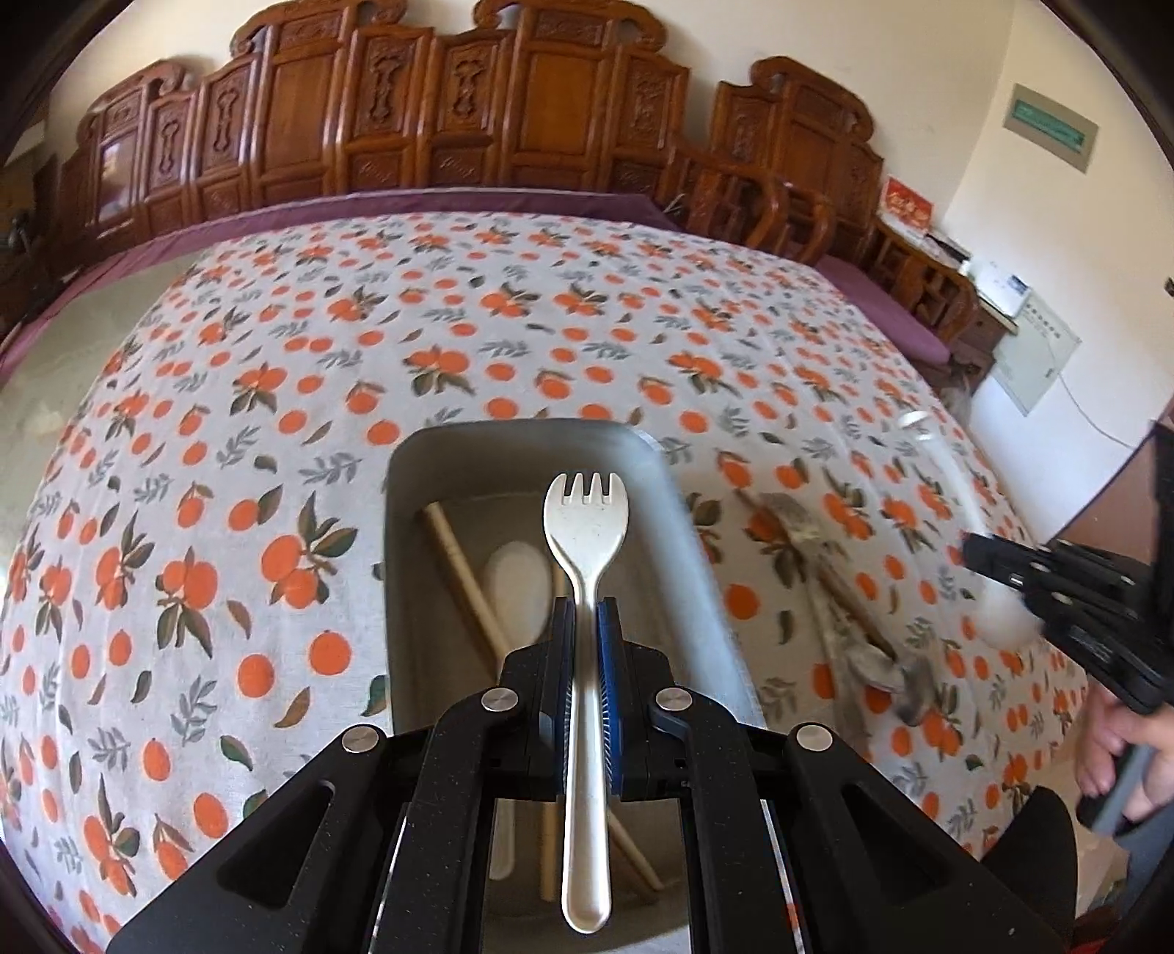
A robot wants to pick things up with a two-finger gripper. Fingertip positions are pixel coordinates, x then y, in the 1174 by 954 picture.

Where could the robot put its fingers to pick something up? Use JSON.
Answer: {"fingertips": [[761, 525], [824, 542]]}

